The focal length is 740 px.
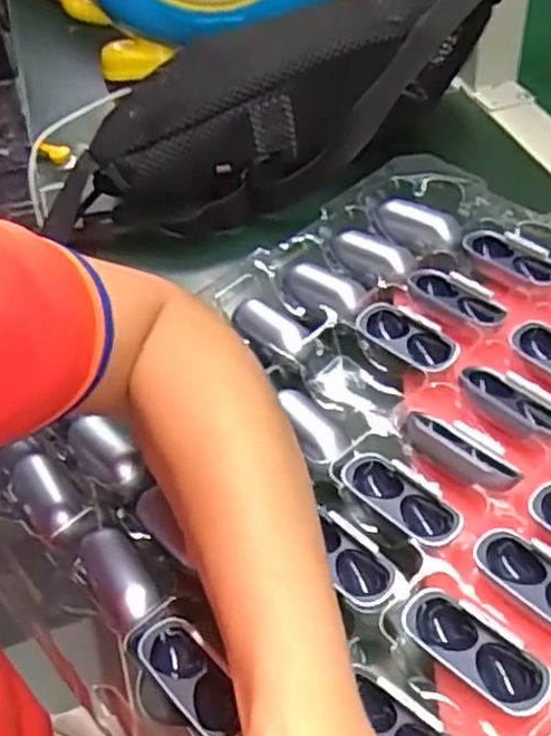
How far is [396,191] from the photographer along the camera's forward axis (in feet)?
1.582

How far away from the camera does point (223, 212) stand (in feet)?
1.754

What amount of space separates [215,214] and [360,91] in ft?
0.410

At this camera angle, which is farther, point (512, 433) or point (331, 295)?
point (331, 295)

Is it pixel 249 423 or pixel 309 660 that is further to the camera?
pixel 249 423

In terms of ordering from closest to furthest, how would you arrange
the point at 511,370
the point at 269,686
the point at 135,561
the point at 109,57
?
the point at 269,686 → the point at 135,561 → the point at 511,370 → the point at 109,57

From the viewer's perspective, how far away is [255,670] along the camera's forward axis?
7.86 inches

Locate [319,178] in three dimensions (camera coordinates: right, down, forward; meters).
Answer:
(0.031, -0.126, 0.529)

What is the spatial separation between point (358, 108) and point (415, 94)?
0.221ft

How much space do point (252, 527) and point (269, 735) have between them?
0.070 m

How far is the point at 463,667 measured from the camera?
0.261 meters

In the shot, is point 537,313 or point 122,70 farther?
point 122,70

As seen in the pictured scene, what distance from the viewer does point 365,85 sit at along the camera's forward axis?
517mm

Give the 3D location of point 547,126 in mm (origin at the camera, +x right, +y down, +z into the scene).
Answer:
(209, -182, 597)

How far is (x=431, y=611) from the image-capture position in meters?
0.280

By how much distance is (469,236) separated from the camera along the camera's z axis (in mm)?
437

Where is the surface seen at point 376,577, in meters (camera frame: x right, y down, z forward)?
(0.042, 0.087, 0.299)

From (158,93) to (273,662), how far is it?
47.9 centimetres

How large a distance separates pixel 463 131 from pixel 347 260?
0.216 m

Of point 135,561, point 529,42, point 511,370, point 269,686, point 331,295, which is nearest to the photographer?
point 269,686

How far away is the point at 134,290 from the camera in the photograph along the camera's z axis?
32.0 centimetres

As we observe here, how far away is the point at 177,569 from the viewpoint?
328 mm

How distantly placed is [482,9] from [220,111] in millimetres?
182
